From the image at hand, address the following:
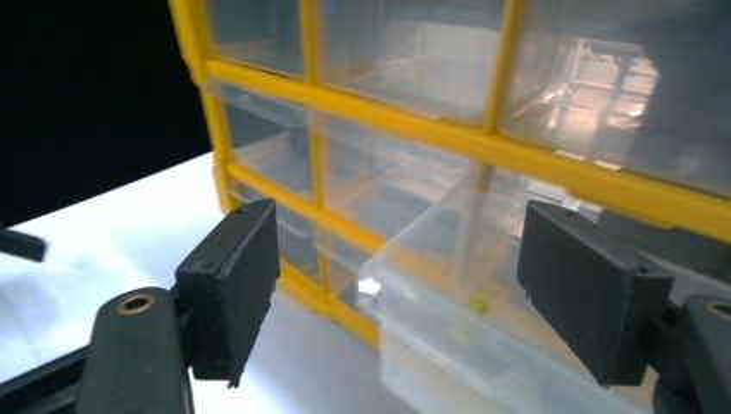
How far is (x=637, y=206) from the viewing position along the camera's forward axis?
0.143m

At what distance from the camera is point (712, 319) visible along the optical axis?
2.42 inches

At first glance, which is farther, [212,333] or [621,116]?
[621,116]

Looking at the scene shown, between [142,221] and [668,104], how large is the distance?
522 millimetres

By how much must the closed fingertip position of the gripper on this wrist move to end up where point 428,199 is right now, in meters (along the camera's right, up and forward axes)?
(0.029, 0.011, 0.112)

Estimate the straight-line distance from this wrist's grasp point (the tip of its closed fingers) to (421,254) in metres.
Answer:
0.049

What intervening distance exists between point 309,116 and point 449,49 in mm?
102

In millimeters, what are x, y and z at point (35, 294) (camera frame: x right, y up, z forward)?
(-330, -88, 372)

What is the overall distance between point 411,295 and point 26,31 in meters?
0.999

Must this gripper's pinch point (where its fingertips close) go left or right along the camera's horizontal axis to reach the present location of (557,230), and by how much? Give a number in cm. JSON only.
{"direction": "right", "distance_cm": 3.6}

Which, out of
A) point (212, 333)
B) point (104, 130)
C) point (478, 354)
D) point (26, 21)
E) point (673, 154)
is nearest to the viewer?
point (212, 333)

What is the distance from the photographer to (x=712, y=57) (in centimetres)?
12.5

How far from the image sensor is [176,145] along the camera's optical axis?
107.7 centimetres

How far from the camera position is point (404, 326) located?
0.130 m

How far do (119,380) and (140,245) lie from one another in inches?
17.64

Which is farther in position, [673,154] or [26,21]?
[26,21]

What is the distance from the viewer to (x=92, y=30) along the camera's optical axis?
82.8cm

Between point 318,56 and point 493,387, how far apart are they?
199 millimetres

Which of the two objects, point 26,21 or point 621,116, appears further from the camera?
point 26,21

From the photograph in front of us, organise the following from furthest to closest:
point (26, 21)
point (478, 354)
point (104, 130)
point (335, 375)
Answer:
point (104, 130), point (26, 21), point (335, 375), point (478, 354)

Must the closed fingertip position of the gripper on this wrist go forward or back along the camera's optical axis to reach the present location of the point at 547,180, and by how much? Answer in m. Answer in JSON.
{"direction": "forward", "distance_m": 0.049}

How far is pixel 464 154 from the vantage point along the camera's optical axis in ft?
0.599

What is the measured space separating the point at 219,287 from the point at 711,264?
7.16 inches

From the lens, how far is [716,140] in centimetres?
13.0

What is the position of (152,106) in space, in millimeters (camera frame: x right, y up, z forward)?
(-560, 265, 984)

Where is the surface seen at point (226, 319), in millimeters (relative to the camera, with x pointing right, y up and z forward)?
(-26, -21, 71)

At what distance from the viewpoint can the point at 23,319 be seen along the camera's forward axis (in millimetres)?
347
